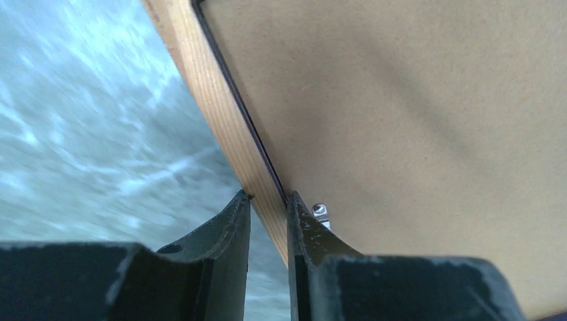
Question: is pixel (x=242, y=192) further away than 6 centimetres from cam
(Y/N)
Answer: Y

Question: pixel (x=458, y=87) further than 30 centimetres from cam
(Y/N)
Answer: N

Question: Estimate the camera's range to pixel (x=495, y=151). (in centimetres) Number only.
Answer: 15.5

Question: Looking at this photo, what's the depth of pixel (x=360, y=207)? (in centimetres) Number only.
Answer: 16.6

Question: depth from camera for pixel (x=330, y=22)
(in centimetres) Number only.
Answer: 11.5

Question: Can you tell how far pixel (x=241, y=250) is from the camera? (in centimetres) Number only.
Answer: 7.4

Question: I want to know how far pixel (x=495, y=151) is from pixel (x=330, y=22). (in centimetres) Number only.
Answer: 11.6

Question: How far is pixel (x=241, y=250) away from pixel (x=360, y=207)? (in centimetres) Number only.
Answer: 10.7

